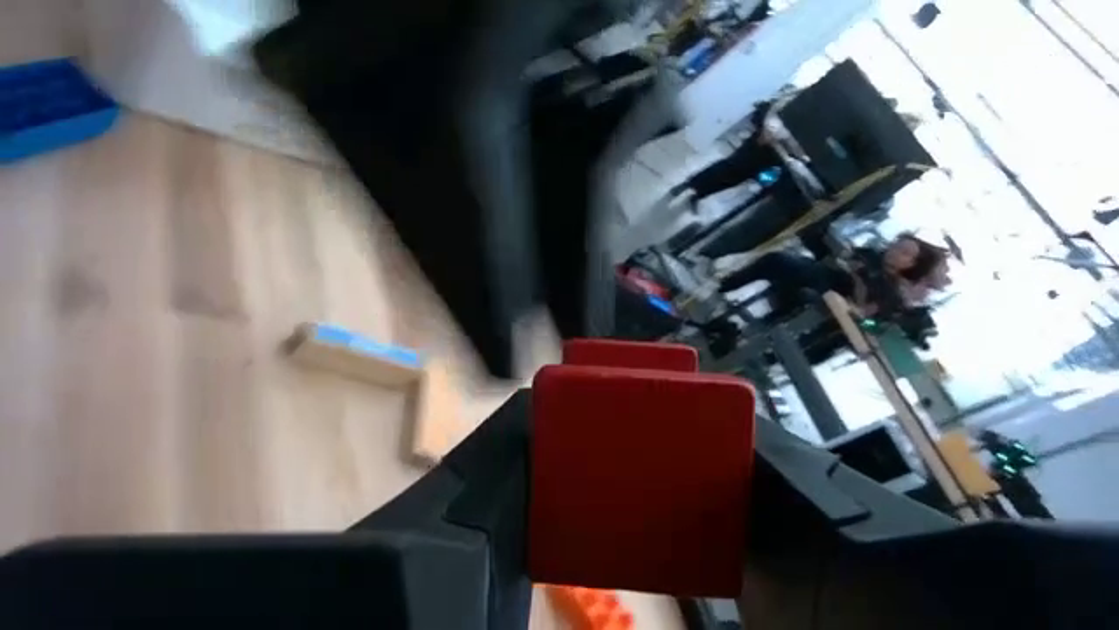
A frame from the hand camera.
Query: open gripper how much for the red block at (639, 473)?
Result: 1.2 inches
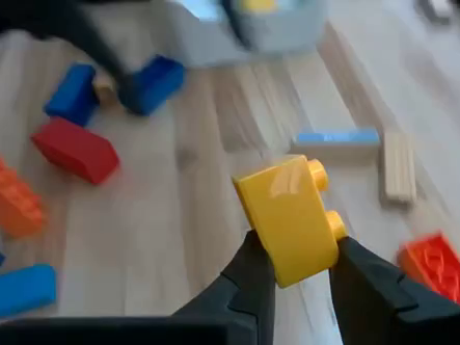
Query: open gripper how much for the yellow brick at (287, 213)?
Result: 0.7 inches
